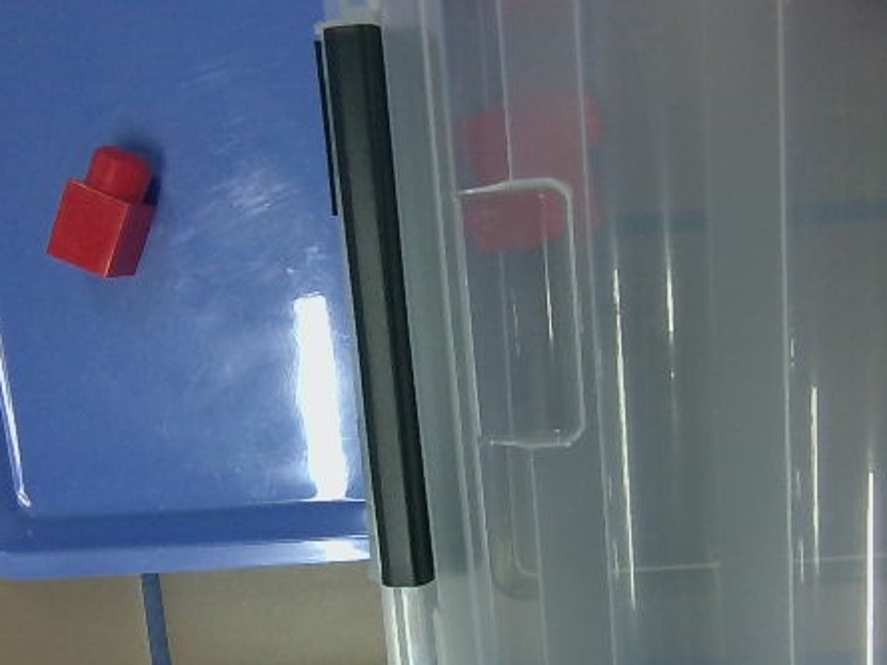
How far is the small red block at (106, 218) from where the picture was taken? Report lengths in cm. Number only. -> 43.6
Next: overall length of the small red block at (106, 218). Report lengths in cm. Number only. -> 5.9
